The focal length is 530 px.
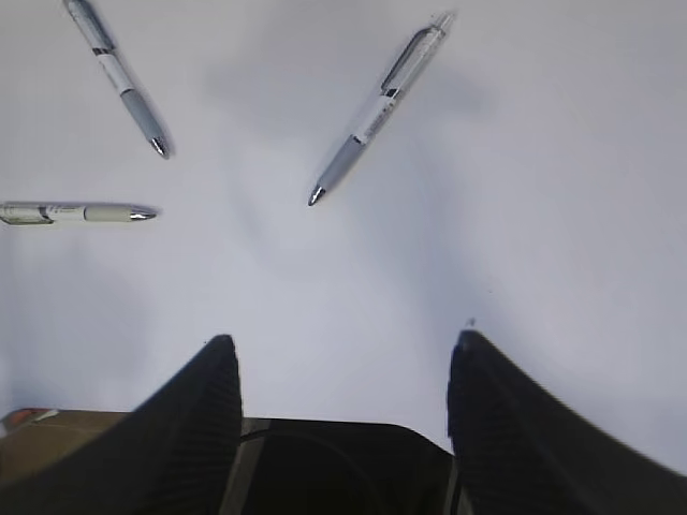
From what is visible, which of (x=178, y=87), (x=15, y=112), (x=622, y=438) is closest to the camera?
(x=622, y=438)

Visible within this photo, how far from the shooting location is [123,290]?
40.5 centimetres

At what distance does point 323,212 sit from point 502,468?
0.925ft

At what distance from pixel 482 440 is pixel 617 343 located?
26.9 cm

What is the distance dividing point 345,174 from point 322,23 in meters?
0.100

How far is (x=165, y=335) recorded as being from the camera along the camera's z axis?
40.0 centimetres

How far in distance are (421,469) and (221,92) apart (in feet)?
1.014

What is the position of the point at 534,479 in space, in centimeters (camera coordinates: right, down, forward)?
(2.6, 3.3, 7.3)

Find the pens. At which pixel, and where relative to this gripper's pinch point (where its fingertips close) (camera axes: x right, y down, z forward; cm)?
[70,212], offset (-20.5, -4.4, 27.7)

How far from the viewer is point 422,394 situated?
357 millimetres

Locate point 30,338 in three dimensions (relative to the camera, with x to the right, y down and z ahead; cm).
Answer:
(-25.6, 8.3, 43.2)

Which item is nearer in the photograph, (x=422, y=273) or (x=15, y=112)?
(x=422, y=273)

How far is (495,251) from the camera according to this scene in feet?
1.099

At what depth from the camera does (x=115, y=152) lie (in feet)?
1.294

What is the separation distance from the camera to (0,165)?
421mm

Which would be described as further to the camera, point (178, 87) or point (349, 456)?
point (349, 456)

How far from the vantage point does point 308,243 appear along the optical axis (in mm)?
365

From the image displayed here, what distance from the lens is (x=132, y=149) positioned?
39.1 cm
